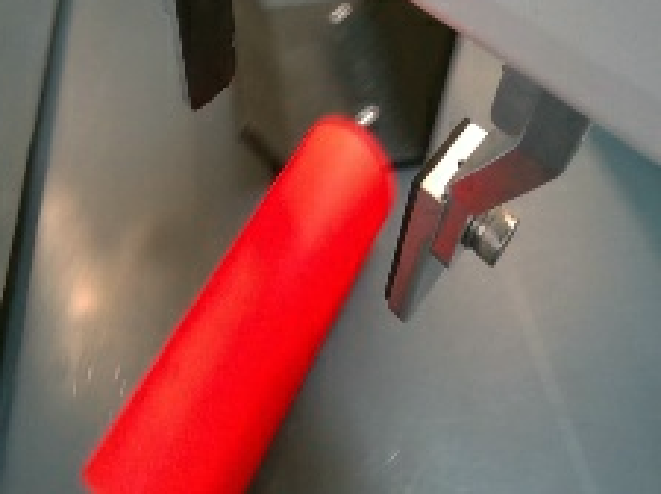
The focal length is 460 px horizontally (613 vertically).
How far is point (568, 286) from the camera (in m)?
0.23
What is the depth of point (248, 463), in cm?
16.3
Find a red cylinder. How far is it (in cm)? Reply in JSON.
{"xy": [177, 463], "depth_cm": 14.8}
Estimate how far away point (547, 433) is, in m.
0.20
